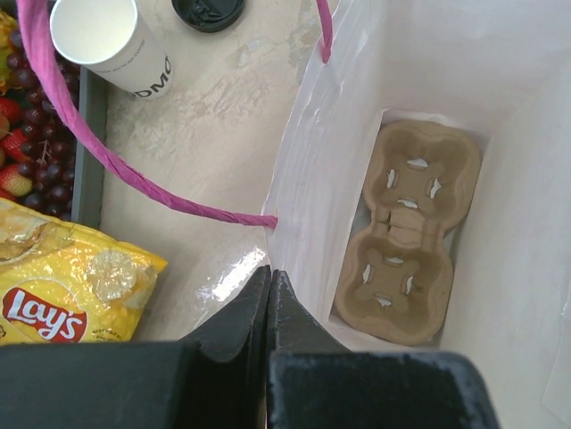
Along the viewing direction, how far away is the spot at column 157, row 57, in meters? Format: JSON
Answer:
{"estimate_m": 0.380}
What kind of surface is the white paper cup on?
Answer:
A beige, slightly shiny surface
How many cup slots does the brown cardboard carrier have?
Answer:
It has two cup slots.
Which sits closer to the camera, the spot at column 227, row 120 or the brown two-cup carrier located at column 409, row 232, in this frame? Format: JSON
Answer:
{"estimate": "brown two-cup carrier located at column 409, row 232"}
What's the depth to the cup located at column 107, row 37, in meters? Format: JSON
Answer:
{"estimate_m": 0.329}
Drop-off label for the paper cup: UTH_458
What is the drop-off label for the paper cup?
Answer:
UTH_458
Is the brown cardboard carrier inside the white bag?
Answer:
Yes, it is.
